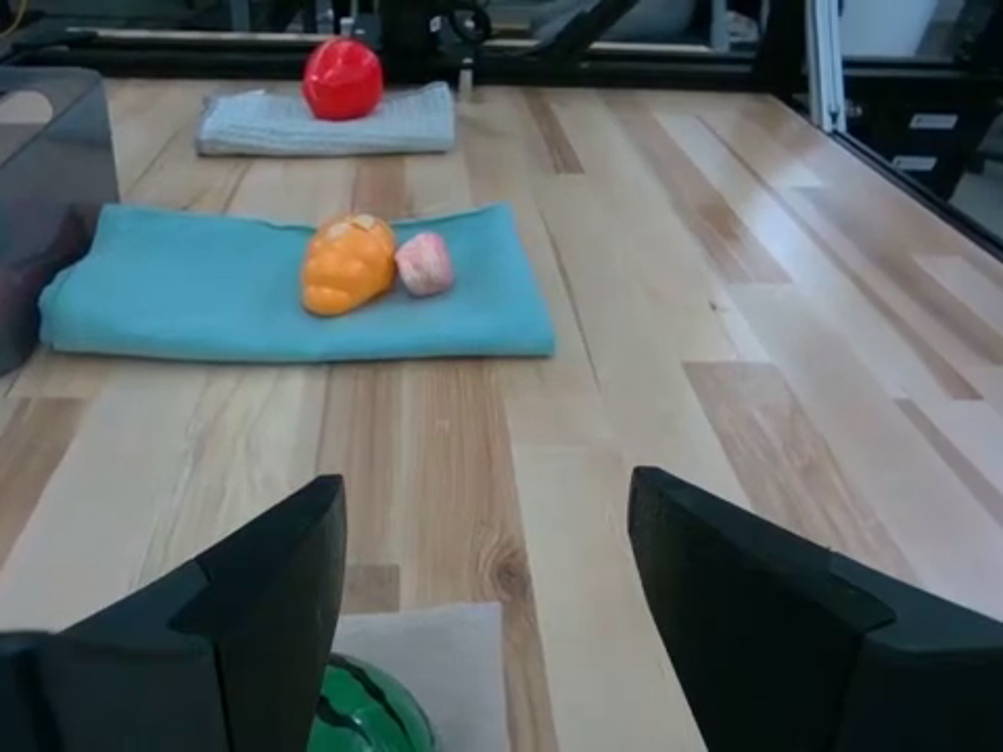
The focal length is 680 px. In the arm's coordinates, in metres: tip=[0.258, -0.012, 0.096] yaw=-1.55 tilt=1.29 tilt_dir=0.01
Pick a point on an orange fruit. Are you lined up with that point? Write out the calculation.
Orange fruit: at (347, 266)
Going straight down, the gripper lands: below the image
Error right in the image ~ -0.044 m
Error up in the image ~ 0.217 m
Image right, in the arm's axes = (cos(yaw), sin(yaw)) = (cos(-1.55), sin(-1.55)) = (0.021, -1.000)
Image up, in the arm's axes = (-sin(yaw), cos(yaw)) = (1.000, 0.021)
Move = error right * image right + error up * image up = -0.044 * (0.021, -1.000) + 0.217 * (1.000, 0.021) = (0.216, 0.049) m
Target = tip + move = (0.258, -0.012) + (0.216, 0.049) = (0.474, 0.037) m
Distance to move = sqrt(0.216**2 + 0.049**2) = 0.221 m
Lined up (within 0.02 m)? 0.221 >= 0.02, so no
